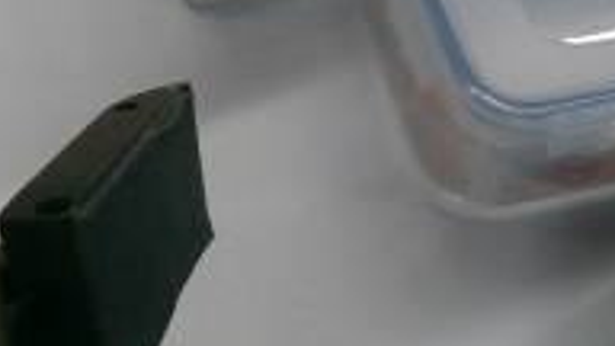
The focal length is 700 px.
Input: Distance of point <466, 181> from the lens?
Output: 0.195 metres
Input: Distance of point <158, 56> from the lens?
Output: 0.247 metres
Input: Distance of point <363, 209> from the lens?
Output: 0.222 metres
